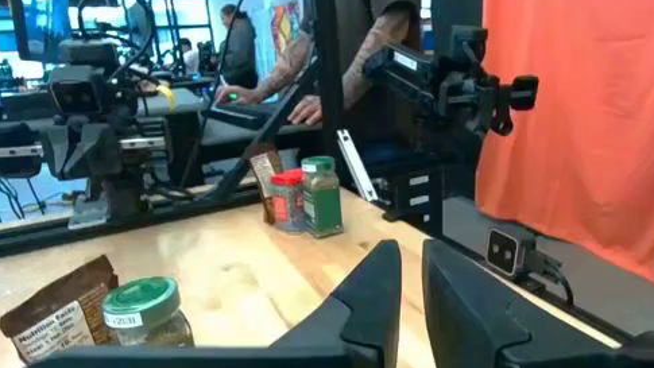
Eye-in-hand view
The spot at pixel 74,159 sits 19.2 inches from the camera.
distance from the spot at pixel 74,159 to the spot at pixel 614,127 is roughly 84.6 inches
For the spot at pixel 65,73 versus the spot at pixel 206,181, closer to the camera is the spot at pixel 65,73.
